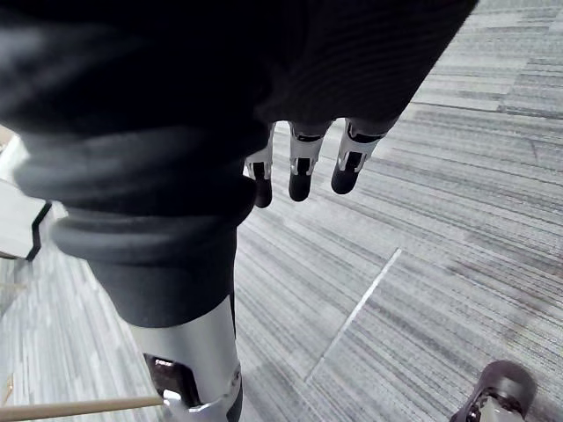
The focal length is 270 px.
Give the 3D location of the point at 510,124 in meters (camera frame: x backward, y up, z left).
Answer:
(-0.501, 0.183, -0.449)

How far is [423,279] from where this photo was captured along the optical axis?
1.558ft

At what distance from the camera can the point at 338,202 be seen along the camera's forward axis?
639mm

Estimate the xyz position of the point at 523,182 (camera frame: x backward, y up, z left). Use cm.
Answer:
(-45.3, 6.6, -42.9)

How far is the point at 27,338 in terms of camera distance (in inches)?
52.45

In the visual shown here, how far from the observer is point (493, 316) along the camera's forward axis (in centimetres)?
40.4

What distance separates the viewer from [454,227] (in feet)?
1.585

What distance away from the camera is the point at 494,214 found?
45.8 cm

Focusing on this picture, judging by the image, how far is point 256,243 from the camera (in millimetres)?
730

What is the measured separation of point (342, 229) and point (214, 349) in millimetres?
560

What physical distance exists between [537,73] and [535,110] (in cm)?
8.9

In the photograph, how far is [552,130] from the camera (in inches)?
18.06

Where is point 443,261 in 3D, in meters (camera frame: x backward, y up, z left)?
(-0.469, -0.071, -0.300)

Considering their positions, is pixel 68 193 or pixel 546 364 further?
pixel 546 364

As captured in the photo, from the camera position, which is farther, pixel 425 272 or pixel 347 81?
pixel 425 272

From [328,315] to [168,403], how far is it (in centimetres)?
51.1

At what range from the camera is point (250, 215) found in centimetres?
78.7

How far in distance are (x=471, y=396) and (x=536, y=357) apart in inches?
4.11

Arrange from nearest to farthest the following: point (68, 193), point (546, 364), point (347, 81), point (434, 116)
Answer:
point (68, 193) → point (347, 81) → point (546, 364) → point (434, 116)

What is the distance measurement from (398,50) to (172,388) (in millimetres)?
102

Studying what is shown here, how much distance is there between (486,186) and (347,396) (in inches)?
17.60

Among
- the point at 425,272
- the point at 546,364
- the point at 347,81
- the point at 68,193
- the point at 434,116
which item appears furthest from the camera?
the point at 434,116

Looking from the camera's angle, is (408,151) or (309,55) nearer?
(309,55)
